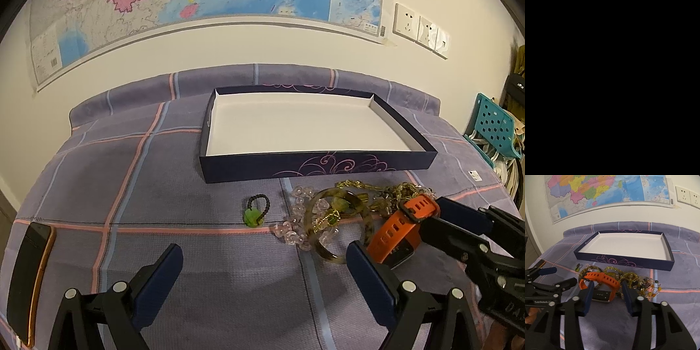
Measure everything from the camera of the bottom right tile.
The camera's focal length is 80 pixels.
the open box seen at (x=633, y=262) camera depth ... 19.6 centimeters.
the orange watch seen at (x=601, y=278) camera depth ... 11.4 centimeters.
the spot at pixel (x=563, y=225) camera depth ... 57.7 centimeters.
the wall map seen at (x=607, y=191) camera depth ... 31.7 centimeters.
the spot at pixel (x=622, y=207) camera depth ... 36.4 centimeters.
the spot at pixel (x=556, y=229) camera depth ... 63.7 centimeters.
